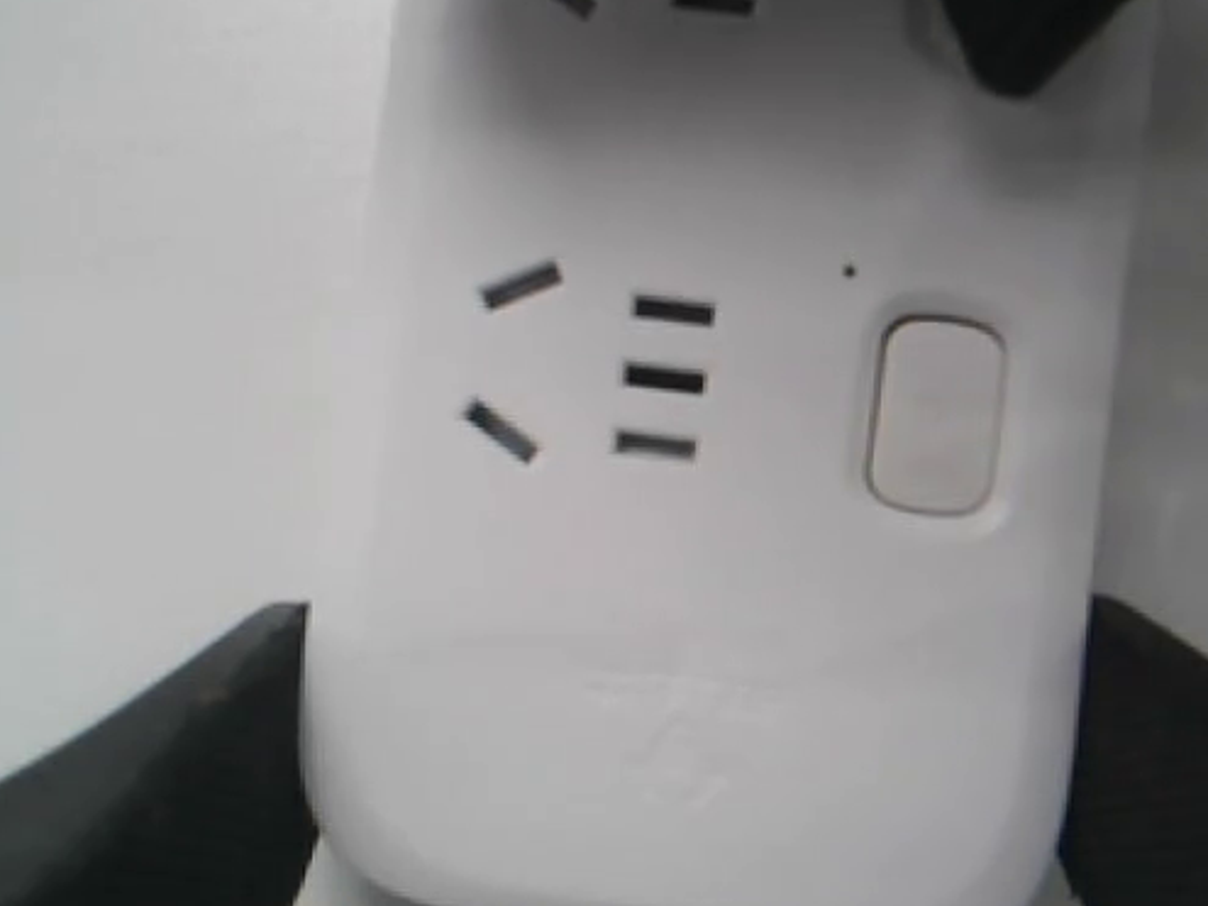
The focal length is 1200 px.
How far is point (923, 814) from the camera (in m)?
0.108
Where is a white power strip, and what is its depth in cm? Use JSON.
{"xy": [696, 636], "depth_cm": 10.9}
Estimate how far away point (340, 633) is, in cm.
10.9
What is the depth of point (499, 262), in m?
0.112
